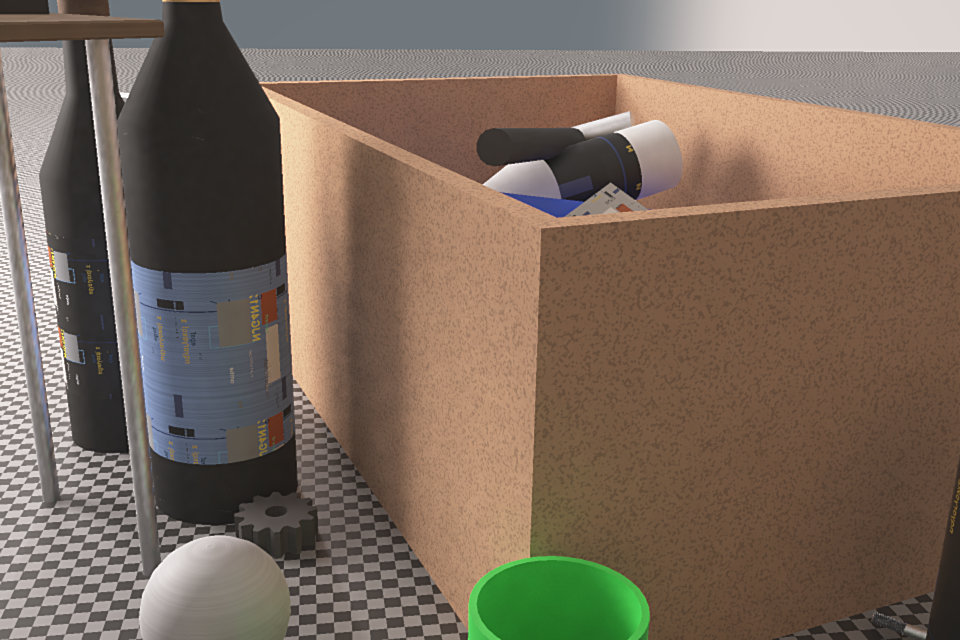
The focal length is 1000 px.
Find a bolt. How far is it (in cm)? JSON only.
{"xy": [899, 626], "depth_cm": 49.6}
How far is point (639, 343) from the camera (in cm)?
40.6
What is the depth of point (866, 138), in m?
0.728
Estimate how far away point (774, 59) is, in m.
4.619
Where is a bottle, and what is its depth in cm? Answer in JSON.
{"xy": [209, 270], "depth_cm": 54.2}
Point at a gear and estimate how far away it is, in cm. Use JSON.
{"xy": [278, 523], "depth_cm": 56.0}
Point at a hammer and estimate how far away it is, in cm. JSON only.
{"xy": [542, 140], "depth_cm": 73.2}
